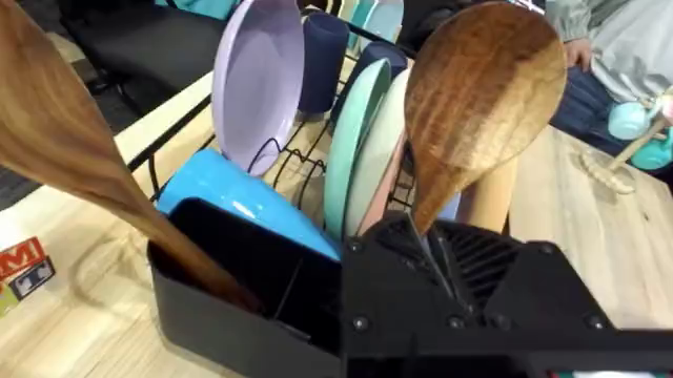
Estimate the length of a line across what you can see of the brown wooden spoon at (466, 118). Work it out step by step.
Real size ≈ 6.6 cm
Endpoints: (406, 91), (527, 145)
Size in the image = sqrt((527 - 406)^2 + (145 - 91)^2) = 133 px
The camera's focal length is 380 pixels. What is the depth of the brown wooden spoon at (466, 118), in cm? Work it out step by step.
Distance = focal length * real size / size in the image = 380 * 6.6 / 133 = 18.9 cm
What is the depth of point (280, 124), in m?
0.429
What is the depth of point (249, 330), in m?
0.197
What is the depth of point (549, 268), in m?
0.133
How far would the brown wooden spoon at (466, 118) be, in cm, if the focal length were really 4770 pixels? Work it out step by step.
Distance = focal length * real size / size in the image = 4770 * 6.6 / 133 = 236.7 cm
